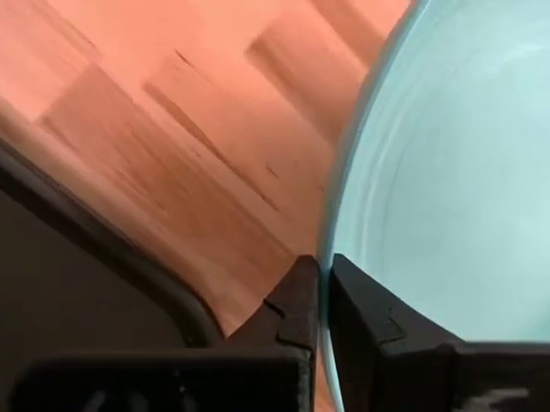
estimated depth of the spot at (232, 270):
7.9 inches
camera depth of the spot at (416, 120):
4.6 inches
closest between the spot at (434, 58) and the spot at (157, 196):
the spot at (434, 58)
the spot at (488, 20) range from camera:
4.4 inches
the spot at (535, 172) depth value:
5.5 inches
